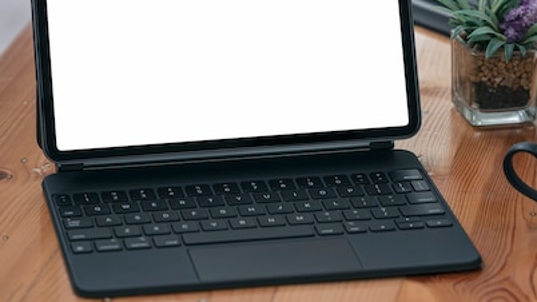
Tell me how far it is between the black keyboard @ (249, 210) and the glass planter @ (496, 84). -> 0.25 metres
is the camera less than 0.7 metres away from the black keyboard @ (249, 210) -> No
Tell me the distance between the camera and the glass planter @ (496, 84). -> 1.37 metres
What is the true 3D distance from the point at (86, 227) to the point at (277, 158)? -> 0.16 metres
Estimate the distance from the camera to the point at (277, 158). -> 1.30 metres
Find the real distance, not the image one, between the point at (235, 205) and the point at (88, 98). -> 0.14 metres
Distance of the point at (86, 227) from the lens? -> 1.21 metres
